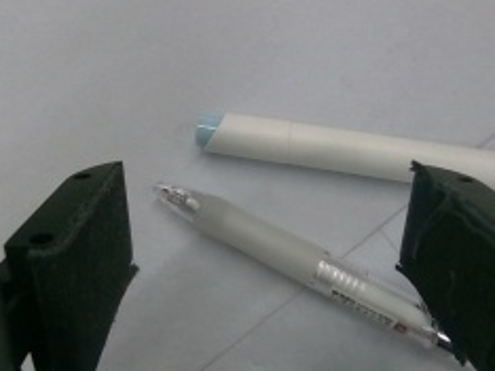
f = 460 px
What is the real-world size of the white pen at (269, 244) at its longest? -> 9.1cm
What would you say the width of the white pen at (269, 244) is? -> 1.1cm
what depth is the white pen at (269, 244) at -> 13.3cm
